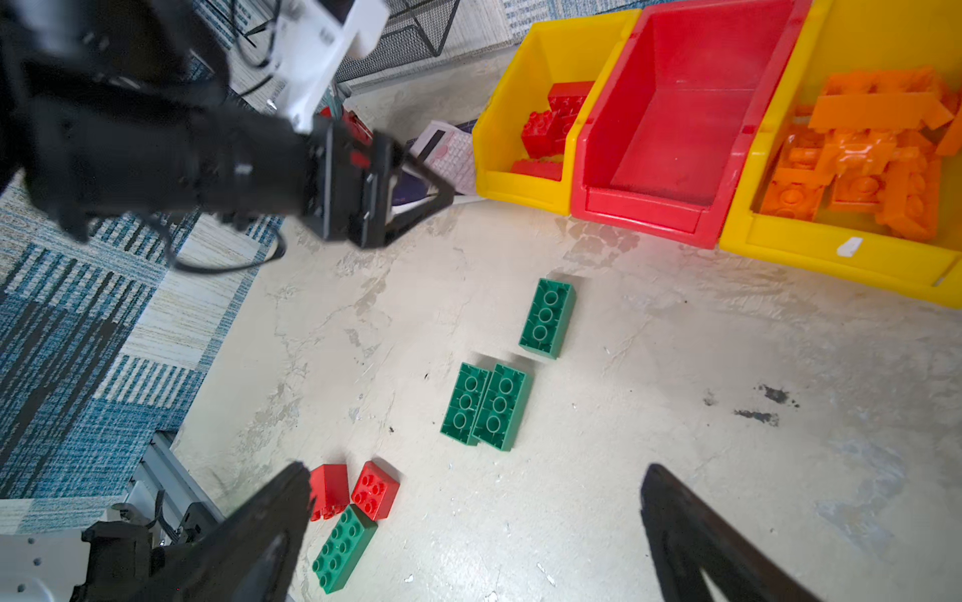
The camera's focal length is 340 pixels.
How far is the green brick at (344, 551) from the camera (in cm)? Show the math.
True size ≈ 3.6 cm
Endpoints: (327, 541), (359, 559)
Size in the image = sqrt((359 - 327)^2 + (559 - 541)^2) = 37 px
Distance from the camera = focal length * true size / size in the image = 340 * 3.6 / 37 = 33.1 cm
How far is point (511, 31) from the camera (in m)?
0.53
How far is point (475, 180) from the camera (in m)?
0.39
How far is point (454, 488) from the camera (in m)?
0.31
